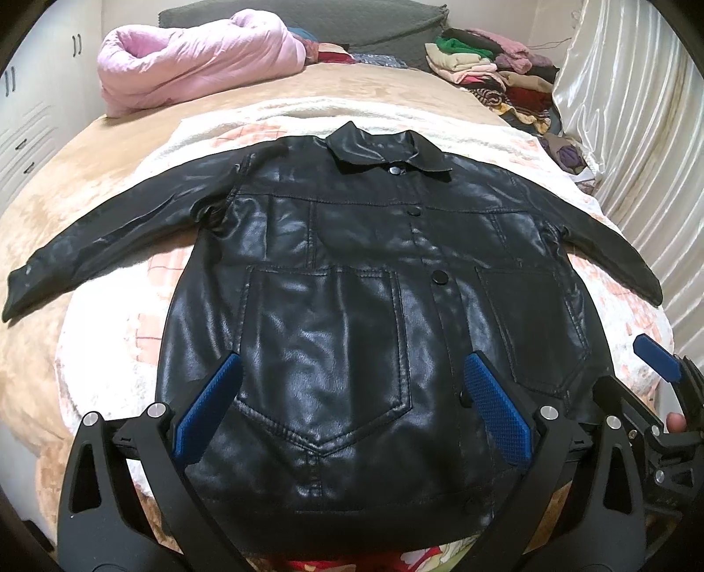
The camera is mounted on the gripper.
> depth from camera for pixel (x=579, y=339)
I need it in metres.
0.220
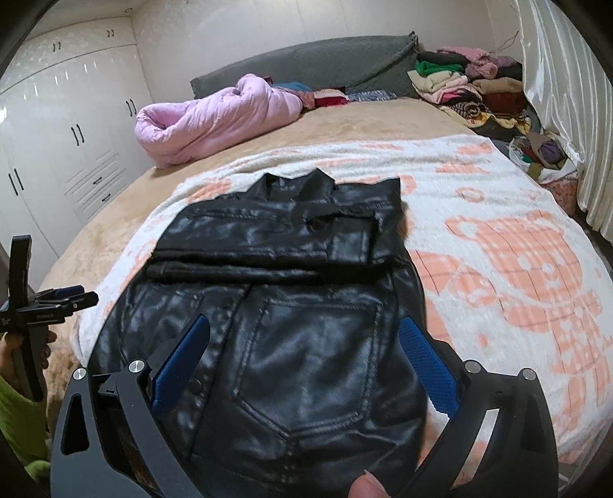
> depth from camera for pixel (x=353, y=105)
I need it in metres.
1.364
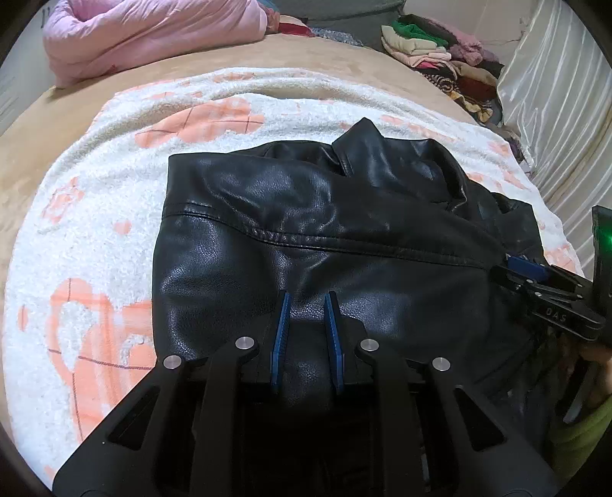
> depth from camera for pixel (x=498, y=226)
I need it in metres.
0.192
